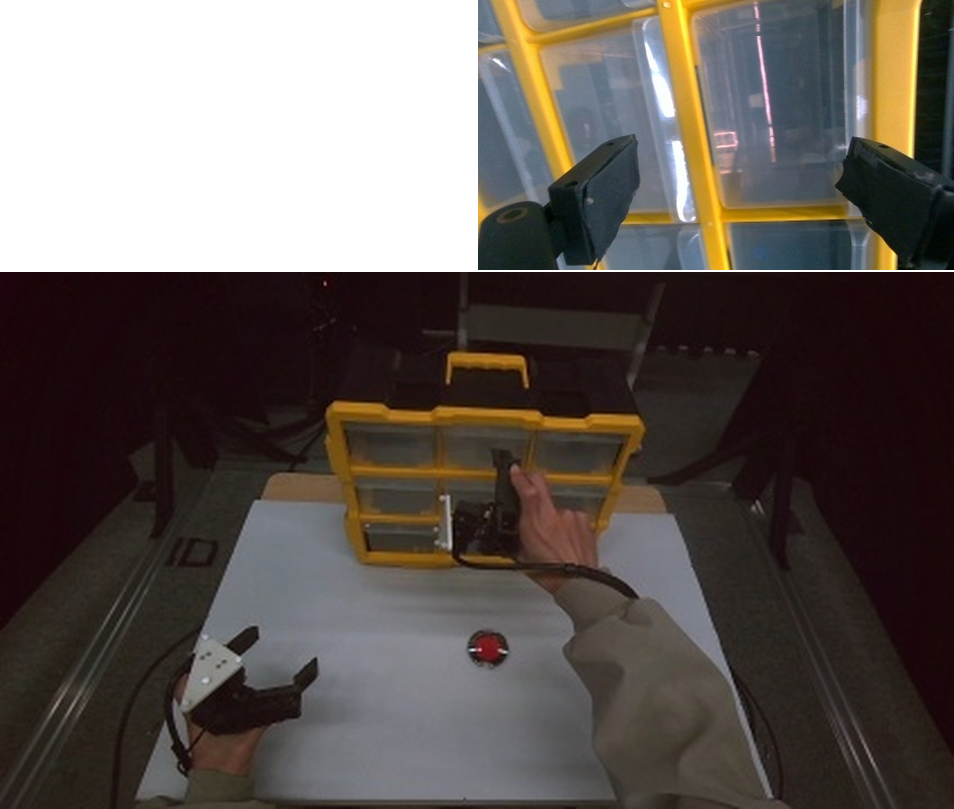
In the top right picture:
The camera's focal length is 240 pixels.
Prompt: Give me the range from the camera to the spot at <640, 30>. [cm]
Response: Approx. 12.1 centimetres.

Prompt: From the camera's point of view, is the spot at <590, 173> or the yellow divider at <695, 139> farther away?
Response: The yellow divider at <695, 139>.

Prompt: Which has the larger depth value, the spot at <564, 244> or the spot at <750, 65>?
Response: The spot at <750, 65>.

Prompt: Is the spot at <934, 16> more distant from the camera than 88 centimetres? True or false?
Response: True.

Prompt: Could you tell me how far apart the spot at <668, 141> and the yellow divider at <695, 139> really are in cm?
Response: Approx. 1.5 centimetres.

